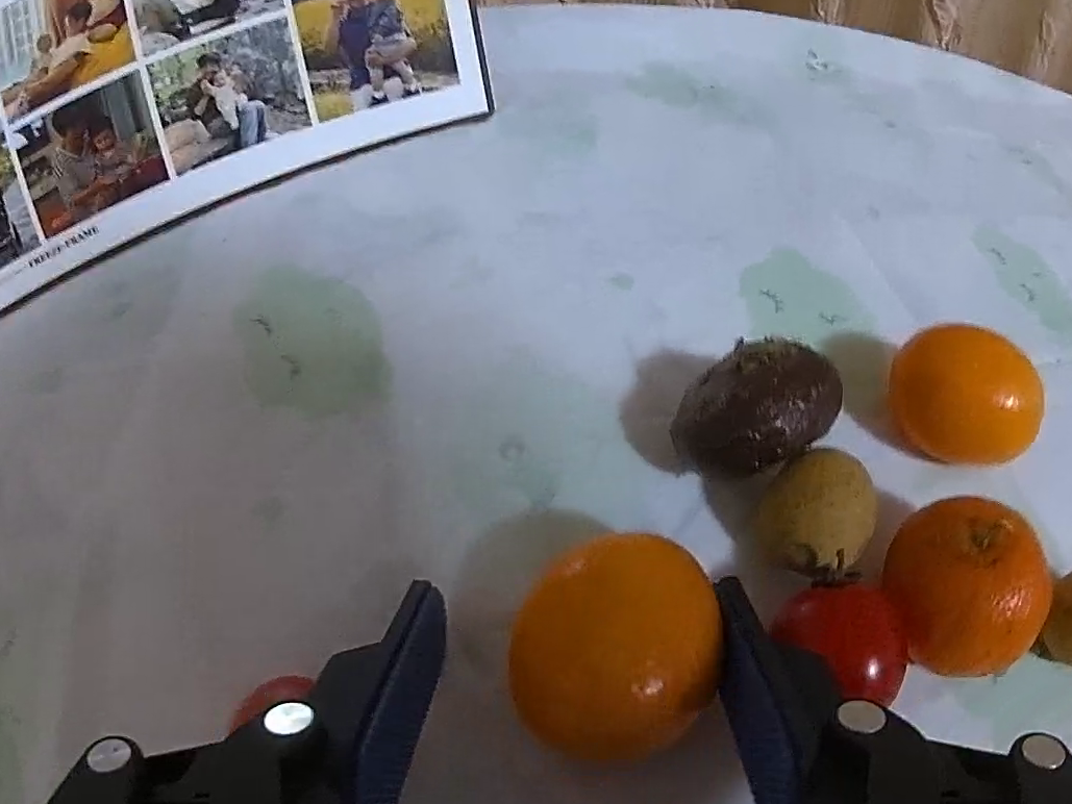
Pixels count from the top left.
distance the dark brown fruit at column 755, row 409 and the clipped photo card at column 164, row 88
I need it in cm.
24.9 centimeters.

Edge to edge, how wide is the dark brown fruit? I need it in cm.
2.7 centimeters.

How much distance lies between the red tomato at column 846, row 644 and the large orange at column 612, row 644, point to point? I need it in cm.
4.4 centimeters.

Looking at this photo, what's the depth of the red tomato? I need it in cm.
10.2 centimeters.

